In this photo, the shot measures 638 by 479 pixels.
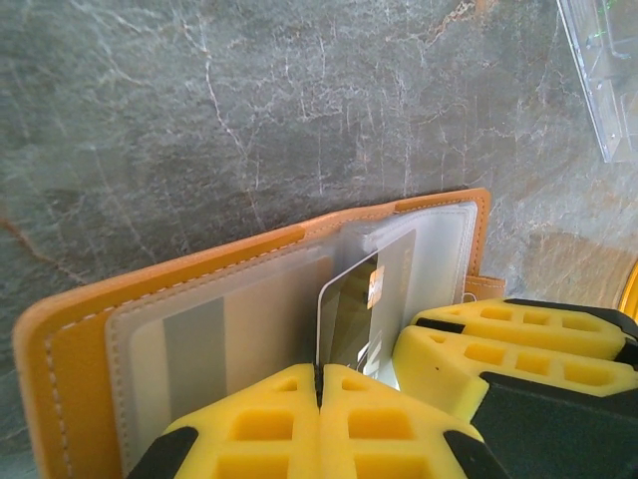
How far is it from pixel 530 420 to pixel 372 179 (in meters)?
0.074

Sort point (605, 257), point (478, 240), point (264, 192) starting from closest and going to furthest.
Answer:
point (264, 192) → point (478, 240) → point (605, 257)

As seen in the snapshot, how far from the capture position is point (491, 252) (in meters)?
0.189

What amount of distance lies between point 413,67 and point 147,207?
87mm

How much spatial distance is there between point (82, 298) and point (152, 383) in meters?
0.022

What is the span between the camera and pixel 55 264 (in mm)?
69

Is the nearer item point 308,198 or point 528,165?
point 308,198

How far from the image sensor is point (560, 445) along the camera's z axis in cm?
9.0

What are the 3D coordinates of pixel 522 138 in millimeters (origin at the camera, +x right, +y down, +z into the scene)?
(95, -47, 178)

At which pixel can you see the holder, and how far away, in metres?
(61,338), 0.060 metres

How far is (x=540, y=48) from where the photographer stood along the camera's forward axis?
16.6cm

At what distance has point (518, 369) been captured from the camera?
10.7 centimetres

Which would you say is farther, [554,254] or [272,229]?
[554,254]

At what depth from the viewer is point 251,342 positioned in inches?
3.40

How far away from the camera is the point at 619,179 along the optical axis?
31.2 centimetres

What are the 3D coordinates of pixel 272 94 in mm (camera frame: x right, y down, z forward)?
(-9, -33, 88)

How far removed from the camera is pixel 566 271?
0.932 feet

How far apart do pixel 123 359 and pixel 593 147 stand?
0.288 meters
